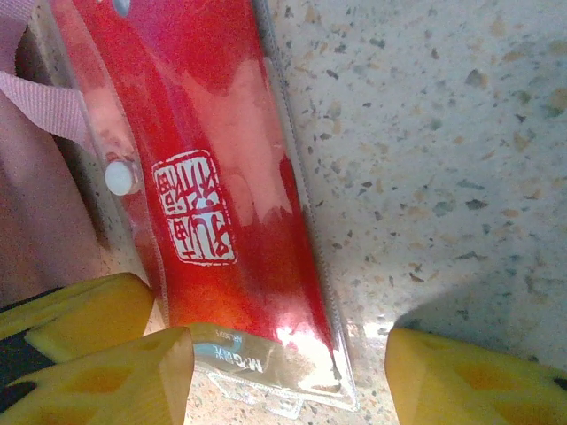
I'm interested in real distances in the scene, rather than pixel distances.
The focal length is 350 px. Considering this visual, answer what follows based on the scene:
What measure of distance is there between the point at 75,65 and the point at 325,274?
11.7cm

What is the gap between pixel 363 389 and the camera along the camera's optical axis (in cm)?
10.1

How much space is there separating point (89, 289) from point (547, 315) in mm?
134

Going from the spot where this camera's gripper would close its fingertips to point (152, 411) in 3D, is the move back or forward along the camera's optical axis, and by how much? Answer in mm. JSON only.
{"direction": "back", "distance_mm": 25}

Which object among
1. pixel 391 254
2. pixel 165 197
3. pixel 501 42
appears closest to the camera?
pixel 501 42

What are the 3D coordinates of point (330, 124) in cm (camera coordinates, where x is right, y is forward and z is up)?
(1.1, 8.5, 2.2)

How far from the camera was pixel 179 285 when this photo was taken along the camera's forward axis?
0.128m

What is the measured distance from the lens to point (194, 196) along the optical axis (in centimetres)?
10.6

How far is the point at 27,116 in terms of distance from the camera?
13.3 centimetres

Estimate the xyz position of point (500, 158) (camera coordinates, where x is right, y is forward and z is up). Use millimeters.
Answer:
(42, 66, 11)

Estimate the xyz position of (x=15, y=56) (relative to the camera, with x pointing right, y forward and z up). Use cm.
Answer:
(-12.5, 15.9, 7.4)

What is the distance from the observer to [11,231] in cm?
13.6

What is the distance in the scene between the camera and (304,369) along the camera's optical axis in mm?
106

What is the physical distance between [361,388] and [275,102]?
0.085 meters

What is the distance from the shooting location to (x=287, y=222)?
93 millimetres

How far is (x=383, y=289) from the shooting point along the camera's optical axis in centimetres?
8.9

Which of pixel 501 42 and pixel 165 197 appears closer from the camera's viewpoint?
pixel 501 42

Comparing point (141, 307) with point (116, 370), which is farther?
point (141, 307)

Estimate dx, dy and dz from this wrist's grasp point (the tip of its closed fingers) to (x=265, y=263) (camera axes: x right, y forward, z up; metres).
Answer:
(-0.007, 0.005, 0.021)

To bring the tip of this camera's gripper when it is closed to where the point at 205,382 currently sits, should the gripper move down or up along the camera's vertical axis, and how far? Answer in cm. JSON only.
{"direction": "down", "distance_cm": 3.8}

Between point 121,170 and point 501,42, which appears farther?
point 121,170

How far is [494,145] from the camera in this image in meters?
0.066

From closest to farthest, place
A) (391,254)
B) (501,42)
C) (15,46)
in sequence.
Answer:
(501,42), (391,254), (15,46)

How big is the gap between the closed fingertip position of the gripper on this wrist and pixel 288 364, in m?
0.018

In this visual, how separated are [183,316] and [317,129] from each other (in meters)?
0.088

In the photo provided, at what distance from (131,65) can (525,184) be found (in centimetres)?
11.2
